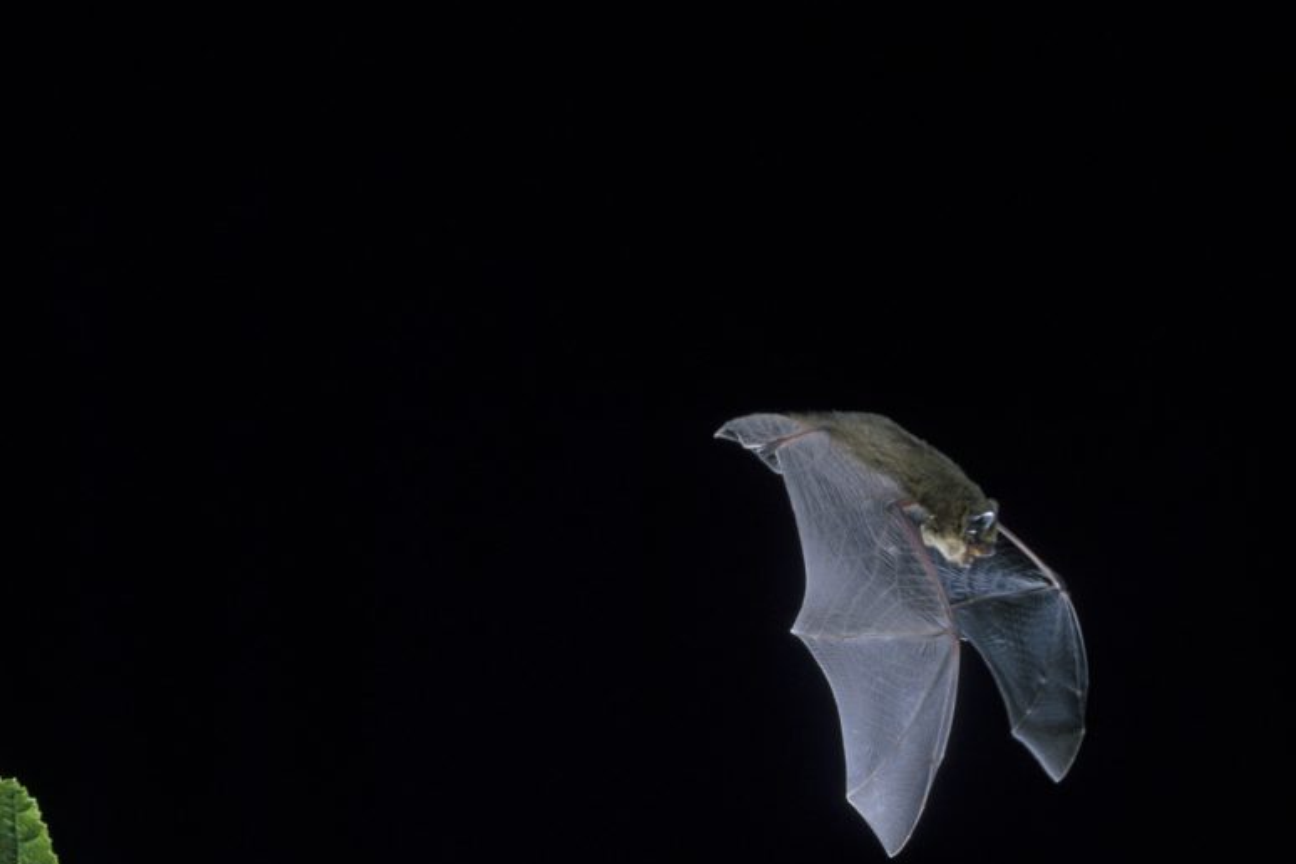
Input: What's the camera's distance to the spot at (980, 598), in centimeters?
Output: 57.3 centimeters
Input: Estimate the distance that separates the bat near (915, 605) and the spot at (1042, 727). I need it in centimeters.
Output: 4.0 centimeters
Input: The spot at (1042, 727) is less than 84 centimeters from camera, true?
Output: Yes
